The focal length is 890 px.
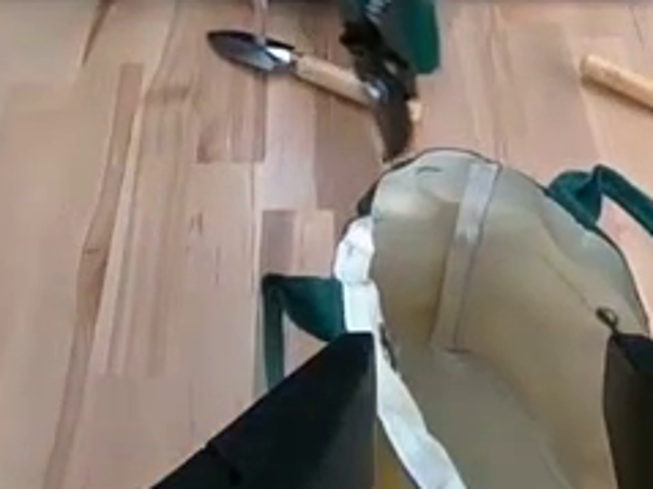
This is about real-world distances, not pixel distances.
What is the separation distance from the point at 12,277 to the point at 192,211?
0.108 metres

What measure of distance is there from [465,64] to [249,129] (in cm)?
16.6

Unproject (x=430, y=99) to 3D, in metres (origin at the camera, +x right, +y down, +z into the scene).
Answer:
(0.074, -0.102, 0.613)

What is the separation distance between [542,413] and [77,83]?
1.260ft

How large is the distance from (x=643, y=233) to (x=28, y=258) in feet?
1.212

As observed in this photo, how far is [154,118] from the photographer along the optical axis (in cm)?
60.2

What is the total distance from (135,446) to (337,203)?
189mm

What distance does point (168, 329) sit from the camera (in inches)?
19.75

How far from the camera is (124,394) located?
478 millimetres

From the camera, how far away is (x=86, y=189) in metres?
0.564

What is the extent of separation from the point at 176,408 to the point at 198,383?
1.7 centimetres

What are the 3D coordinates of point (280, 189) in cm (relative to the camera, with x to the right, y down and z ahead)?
(-2.7, -3.5, 56.2)

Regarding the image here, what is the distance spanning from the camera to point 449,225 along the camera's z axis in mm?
394

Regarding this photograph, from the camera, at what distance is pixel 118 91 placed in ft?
2.029

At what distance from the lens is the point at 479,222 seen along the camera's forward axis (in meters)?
0.391

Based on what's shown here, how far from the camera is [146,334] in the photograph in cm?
49.9

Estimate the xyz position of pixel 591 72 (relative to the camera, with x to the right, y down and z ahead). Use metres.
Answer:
(0.192, -0.125, 0.620)

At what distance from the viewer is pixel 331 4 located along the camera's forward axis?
2.206ft
